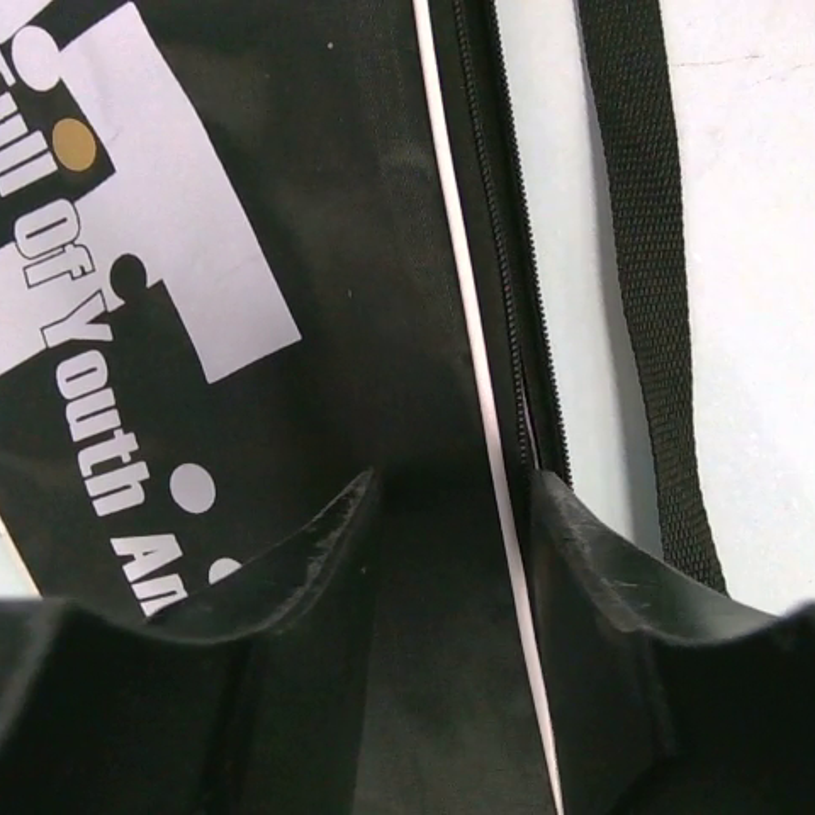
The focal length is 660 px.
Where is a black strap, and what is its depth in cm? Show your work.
Position in the image: (623, 33)
Opposite edges: (623, 299), (687, 290)
Apparent span = sqrt((687 - 623)^2 + (299 - 290)^2) = 65 px
Physical span: about 1.6 cm
Distance from the camera = focal length * physical span / apparent span = 660 * 1.6 / 65 = 16.2 cm
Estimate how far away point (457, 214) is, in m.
0.137
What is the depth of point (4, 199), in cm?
16.1
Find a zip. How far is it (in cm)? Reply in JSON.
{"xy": [537, 406], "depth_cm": 14.9}
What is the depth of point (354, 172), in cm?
14.1
